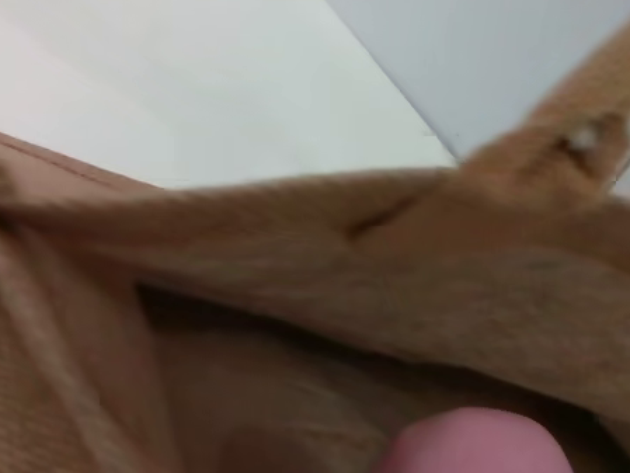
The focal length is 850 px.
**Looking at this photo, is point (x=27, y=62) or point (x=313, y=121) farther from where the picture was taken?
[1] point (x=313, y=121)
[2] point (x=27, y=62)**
1

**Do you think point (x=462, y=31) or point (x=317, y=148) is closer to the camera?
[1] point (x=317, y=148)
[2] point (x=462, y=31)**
1

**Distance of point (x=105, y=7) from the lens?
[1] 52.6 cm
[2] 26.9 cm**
1

